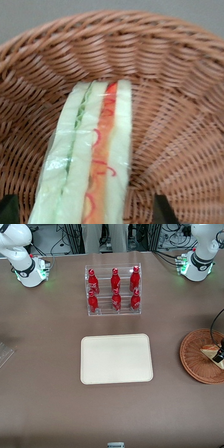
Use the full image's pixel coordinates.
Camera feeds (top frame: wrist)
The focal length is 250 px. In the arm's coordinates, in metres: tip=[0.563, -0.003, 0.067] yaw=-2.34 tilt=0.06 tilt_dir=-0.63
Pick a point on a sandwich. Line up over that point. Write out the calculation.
Sandwich: at (85, 189)
Where the gripper would land: (87, 200)
Error right in the picture ≈ 0.002 m
Error up in the picture ≈ 0.019 m
Picture right, in the arm's axes = (cos(yaw), sin(yaw)) = (cos(-2.34), sin(-2.34)) = (-0.696, -0.718)
Picture up, in the arm's axes = (-sin(yaw), cos(yaw)) = (0.718, -0.696)
Move = error right * picture right + error up * picture up = 0.002 * (-0.696, -0.718) + 0.019 * (0.718, -0.696) = (0.012, -0.015) m
Target = tip + move = (0.563, -0.003) + (0.012, -0.015) = (0.575, -0.018) m
Distance to move = sqrt(0.012^2 + (-0.015)^2) = 0.019 m
Already lined up (within 0.02 m)? 0.019 < 0.02, so yes
